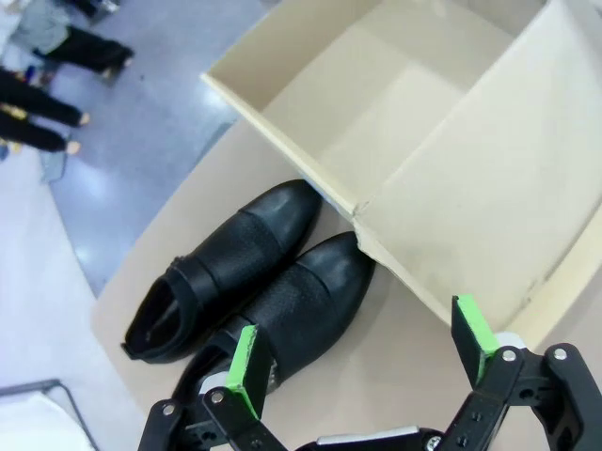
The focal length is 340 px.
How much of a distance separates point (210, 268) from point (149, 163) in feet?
5.162

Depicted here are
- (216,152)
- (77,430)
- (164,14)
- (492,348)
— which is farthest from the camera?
(164,14)

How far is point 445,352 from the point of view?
322 millimetres

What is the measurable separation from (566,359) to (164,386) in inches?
18.64

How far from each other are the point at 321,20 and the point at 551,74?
0.265m

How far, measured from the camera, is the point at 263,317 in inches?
12.29

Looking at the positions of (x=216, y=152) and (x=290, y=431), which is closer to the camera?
(x=290, y=431)

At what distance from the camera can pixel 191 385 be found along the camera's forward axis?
1.028 ft

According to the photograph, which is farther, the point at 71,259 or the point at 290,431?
the point at 71,259

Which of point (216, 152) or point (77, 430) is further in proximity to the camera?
point (77, 430)

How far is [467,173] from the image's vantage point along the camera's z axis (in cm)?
24.4

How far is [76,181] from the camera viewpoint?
189.4 centimetres

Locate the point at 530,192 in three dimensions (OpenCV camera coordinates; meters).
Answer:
(0.205, -0.035, 0.257)

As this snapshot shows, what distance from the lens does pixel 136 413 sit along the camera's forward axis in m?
1.486

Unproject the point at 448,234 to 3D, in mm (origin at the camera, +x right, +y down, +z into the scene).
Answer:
(115, 3, 253)

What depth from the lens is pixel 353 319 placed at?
14.01 inches

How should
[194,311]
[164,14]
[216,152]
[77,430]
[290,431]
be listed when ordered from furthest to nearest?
[164,14]
[77,430]
[216,152]
[290,431]
[194,311]

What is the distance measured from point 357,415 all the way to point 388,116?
1.119ft

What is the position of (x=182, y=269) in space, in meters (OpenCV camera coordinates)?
(-0.117, 0.038, 0.321)

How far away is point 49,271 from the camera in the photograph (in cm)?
183.9

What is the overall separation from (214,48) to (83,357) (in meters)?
1.942

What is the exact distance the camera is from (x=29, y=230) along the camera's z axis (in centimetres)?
199.4

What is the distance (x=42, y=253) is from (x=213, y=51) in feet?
5.786
